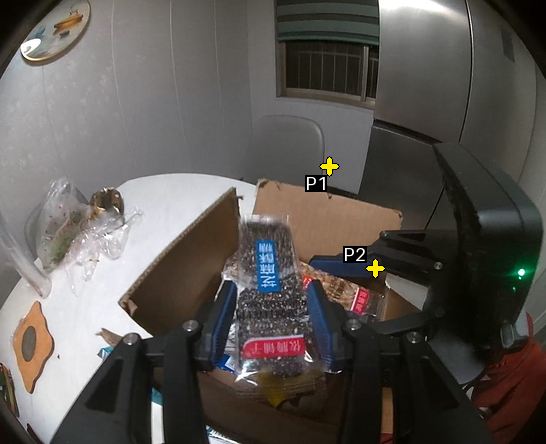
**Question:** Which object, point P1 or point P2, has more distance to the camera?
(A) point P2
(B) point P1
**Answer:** B

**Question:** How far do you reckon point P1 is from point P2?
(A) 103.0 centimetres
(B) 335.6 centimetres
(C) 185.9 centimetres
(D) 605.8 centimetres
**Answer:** C

